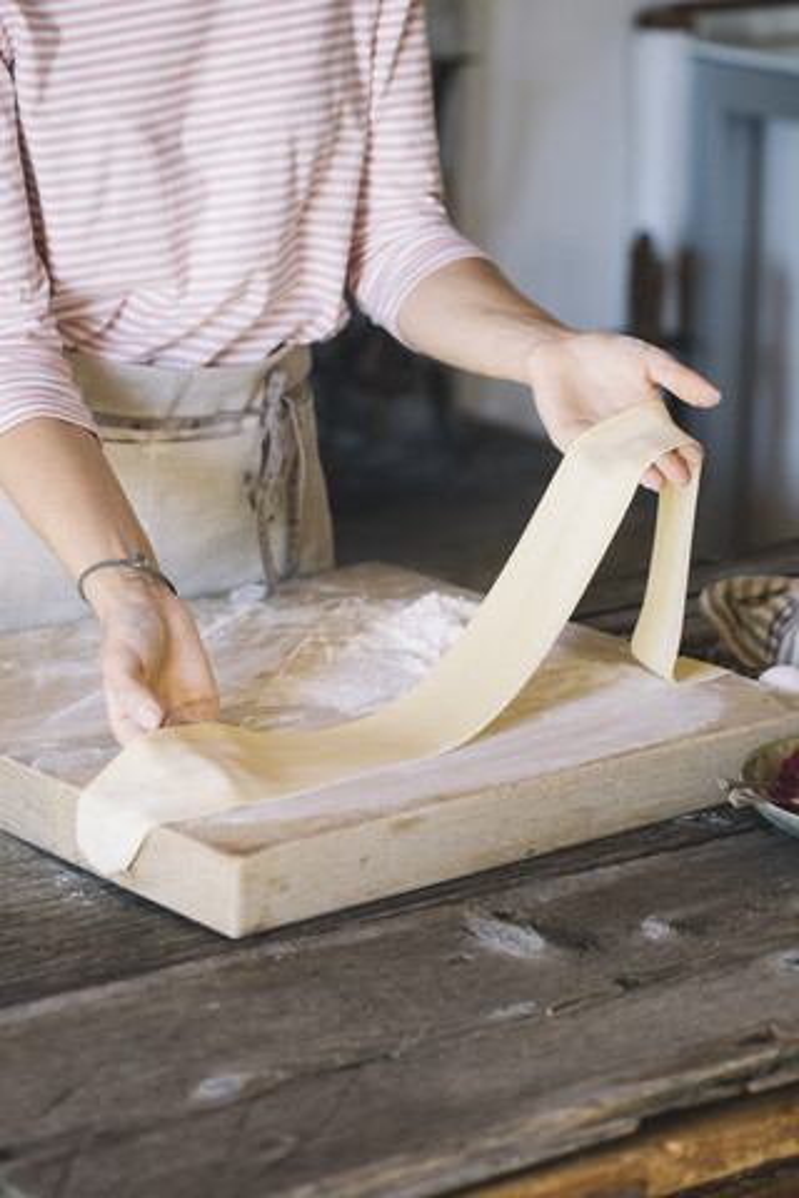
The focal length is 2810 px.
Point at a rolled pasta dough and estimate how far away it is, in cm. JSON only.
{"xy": [453, 680], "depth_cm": 198.3}
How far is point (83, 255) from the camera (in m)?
2.151
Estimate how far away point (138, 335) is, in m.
2.226
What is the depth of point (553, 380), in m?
2.116
